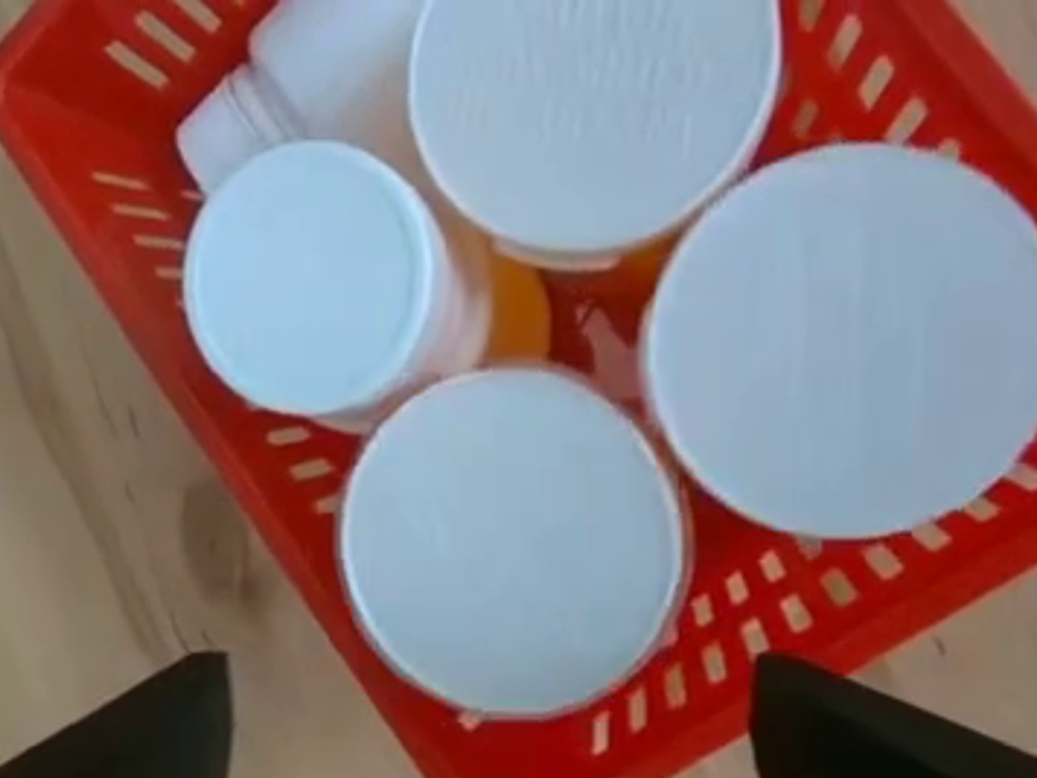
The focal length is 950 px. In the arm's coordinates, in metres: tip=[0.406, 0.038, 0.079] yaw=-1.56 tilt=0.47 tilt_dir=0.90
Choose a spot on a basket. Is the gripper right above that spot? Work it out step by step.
Basket: pixel (103, 71)
Where the gripper would land: (539, 661)
Gap right in the image ≈ -0.080 m
Gap up in the image ≈ 0.092 m
Image right, in the arm's axes = (cos(yaw), sin(yaw)) = (cos(-1.56), sin(-1.56)) = (0.011, -1.000)
Image up, in the arm's axes = (-sin(yaw), cos(yaw)) = (1.000, 0.011)
Move = gap right · image right + gap up · image up = -0.080 · (0.011, -1.000) + 0.092 · (1.000, 0.011) = (0.091, 0.081) m
New position = tip + move = (0.406, 0.038) + (0.091, 0.081) = (0.497, 0.119) m
Length of the move = √(0.091² + 0.081²) = 0.122 m
Lined up (within 0.02 m)? 0.122 ≥ 0.02, so no
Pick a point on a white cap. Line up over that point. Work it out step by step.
White cap: pixel (854, 330)
Where the gripper would land: (539, 661)
Gap right in the image ≈ 0.036 m
Gap up in the image ≈ 0.041 m
Image right, in the arm's axes = (cos(yaw), sin(yaw)) = (cos(-1.56), sin(-1.56)) = (0.011, -1.000)
Image up, in the arm's axes = (-sin(yaw), cos(yaw)) = (1.000, 0.011)
Move = gap right · image right + gap up · image up = 0.036 · (0.011, -1.000) + 0.041 · (1.000, 0.011) = (0.041, -0.036) m
New position = tip + move = (0.406, 0.038) + (0.041, -0.036) = (0.447, 0.002) m
Length of the move = √(0.041² + (-0.036)²) = 0.055 m
Lined up before moving (within 0.02 m)? 0.055 ≥ 0.02, so no
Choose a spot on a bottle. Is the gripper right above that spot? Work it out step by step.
Bottle: pixel (589, 106)
Where the gripper would land: (539, 661)
Gap right in the image ≈ 0.007 m
Gap up in the image ≈ 0.069 m
Image right, in the arm's axes = (cos(yaw), sin(yaw)) = (cos(-1.56), sin(-1.56)) = (0.011, -1.000)
Image up, in the arm's axes = (-sin(yaw), cos(yaw)) = (1.000, 0.011)
Move = gap right · image right + gap up · image up = 0.007 · (0.011, -1.000) + 0.069 · (1.000, 0.011) = (0.069, -0.006) m
New position = tip + move = (0.406, 0.038) + (0.069, -0.006) = (0.475, 0.032) m
Length of the move = √(0.069² + (-0.006)²) = 0.069 m
Lined up (within 0.02 m)? 0.069 ≥ 0.02, so no
